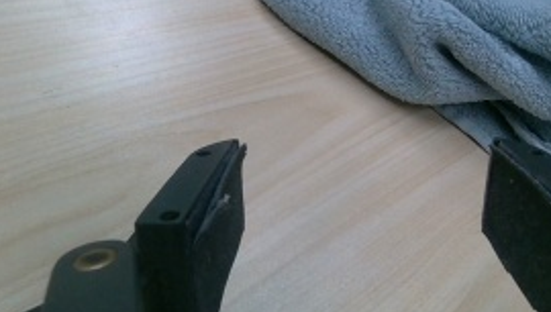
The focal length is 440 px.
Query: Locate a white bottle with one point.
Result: No white bottle in view.
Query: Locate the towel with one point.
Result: <462, 31>
